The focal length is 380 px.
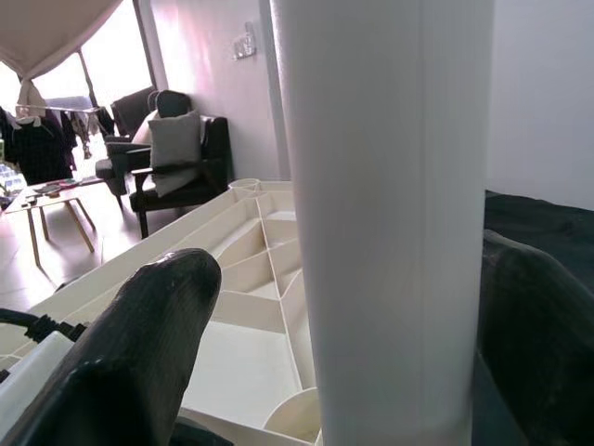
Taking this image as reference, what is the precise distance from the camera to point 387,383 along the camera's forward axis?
2.85 inches

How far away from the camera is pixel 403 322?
6.7cm

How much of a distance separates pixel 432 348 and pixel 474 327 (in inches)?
0.45

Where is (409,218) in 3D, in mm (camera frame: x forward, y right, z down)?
(61, 18, 0)

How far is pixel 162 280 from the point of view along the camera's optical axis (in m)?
0.074

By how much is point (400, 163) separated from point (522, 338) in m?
0.040

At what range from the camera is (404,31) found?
0.175 ft

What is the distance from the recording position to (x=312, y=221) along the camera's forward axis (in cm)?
6.6

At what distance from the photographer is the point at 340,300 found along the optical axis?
6.8cm

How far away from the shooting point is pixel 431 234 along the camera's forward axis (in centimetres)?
6.2

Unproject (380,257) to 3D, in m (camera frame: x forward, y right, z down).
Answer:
(0.064, 0.014, 0.007)

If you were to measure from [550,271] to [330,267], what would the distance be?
4.0 cm

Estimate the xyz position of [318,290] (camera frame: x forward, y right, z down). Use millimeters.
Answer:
(70, 4, 14)

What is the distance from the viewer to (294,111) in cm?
6.3

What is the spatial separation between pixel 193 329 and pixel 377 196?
4.8 centimetres

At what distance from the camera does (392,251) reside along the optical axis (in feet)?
0.206

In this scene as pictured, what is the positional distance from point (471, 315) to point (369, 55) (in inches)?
2.00

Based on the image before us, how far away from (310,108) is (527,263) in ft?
0.164

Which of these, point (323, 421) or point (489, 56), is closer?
point (489, 56)
